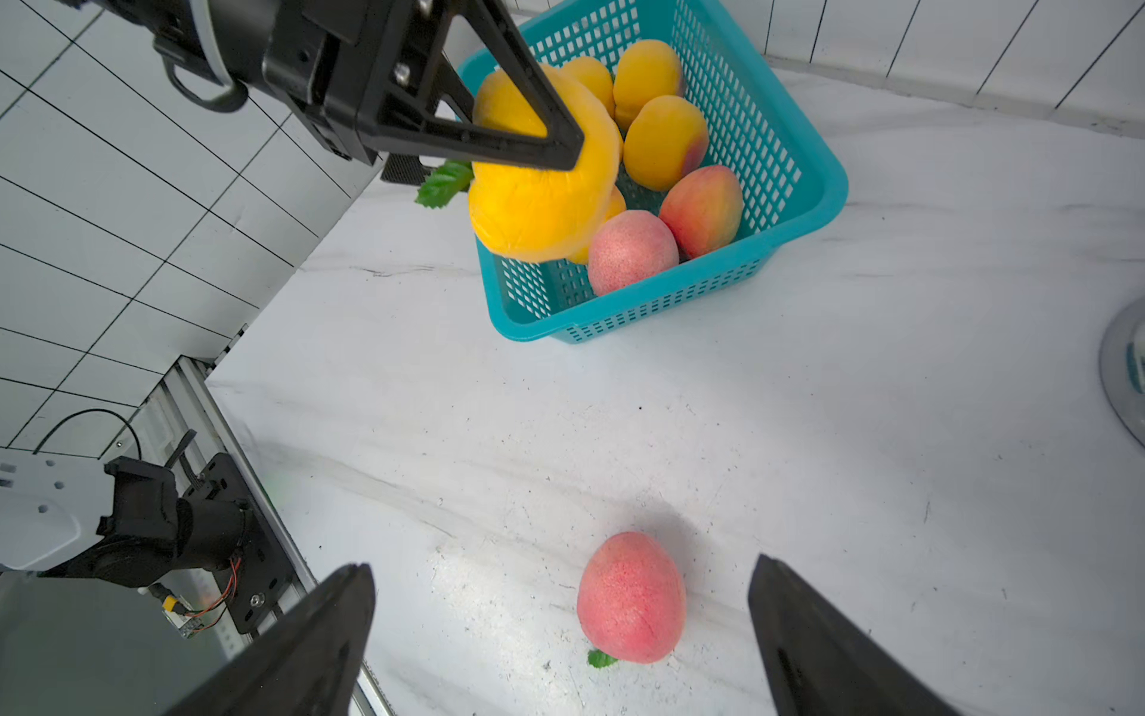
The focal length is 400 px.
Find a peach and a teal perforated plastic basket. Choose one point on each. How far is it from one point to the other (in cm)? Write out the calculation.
Peach: pixel (634, 249), depth ~ 32.3 cm
Teal perforated plastic basket: pixel (769, 145), depth ~ 31.8 cm
Offset across the image ~ 13.1 cm
Depth offset = 32.3 - 31.8 = 0.5 cm
Distance = sqrt(offset across the image**2 + depth offset**2) = sqrt(13.1**2 + 0.5**2) = 13.1 cm
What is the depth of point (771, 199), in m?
0.328
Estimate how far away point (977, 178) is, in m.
0.337
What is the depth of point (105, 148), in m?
0.447
